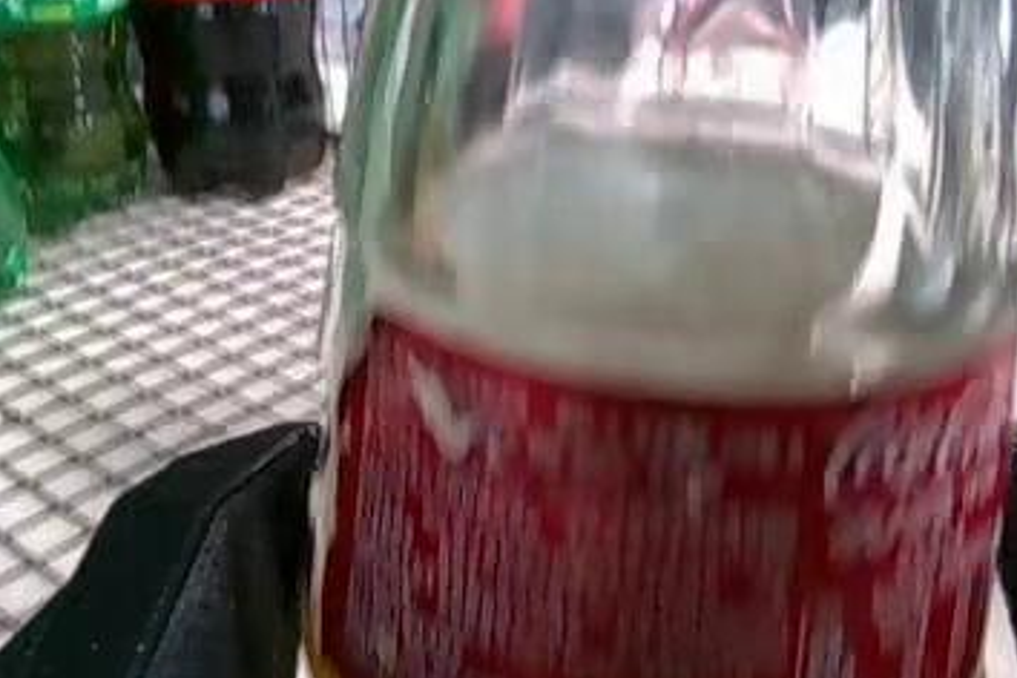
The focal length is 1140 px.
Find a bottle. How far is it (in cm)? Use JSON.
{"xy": [659, 492], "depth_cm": 6.5}
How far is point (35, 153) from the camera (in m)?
0.34
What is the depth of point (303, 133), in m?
0.39
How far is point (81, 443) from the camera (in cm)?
25.4
